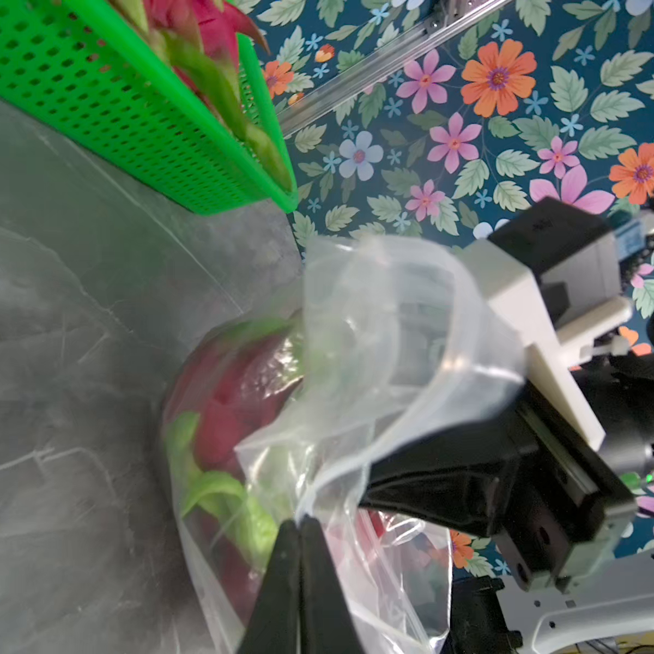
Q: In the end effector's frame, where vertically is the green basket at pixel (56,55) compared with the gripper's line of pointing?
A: According to the wrist camera, the green basket sits relative to the claw's center line at 120 mm up.
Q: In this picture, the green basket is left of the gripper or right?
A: The green basket lies to the gripper's left.
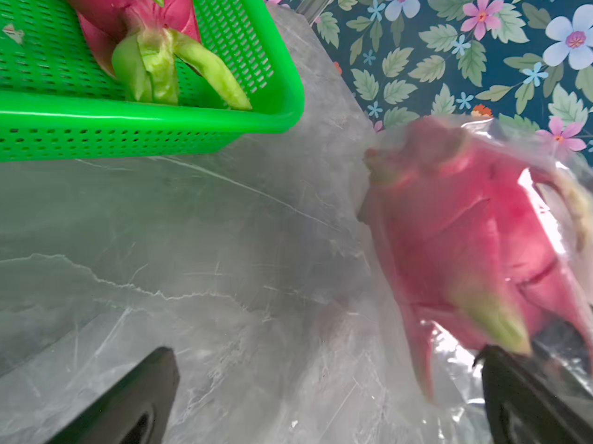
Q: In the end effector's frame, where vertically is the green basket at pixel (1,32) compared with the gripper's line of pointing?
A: According to the wrist camera, the green basket sits relative to the claw's center line at 79 mm up.
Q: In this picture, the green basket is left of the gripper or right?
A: The green basket lies to the gripper's left.
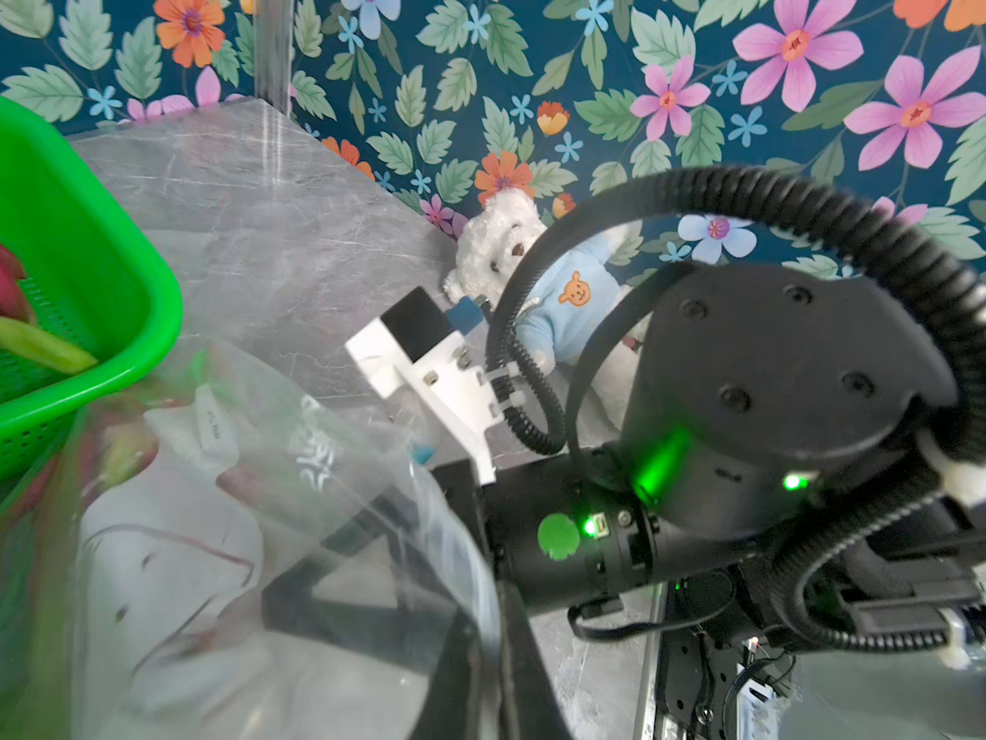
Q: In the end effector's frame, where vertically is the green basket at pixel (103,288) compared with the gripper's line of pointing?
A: According to the wrist camera, the green basket at pixel (103,288) sits relative to the claw's center line at 5 mm up.
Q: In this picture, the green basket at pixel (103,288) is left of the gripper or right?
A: The green basket at pixel (103,288) lies to the gripper's left.
